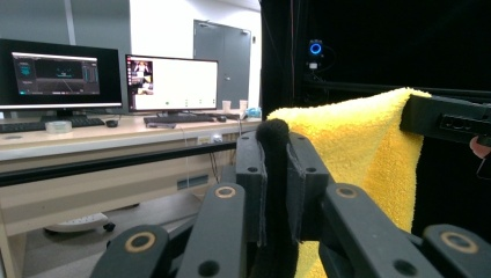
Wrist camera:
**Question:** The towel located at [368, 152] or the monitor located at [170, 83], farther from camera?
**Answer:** The monitor sits farther back.

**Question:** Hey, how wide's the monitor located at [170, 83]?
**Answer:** I'd estimate 35.3 centimetres.

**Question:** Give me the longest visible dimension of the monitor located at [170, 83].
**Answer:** Approximately 60.7 centimetres.

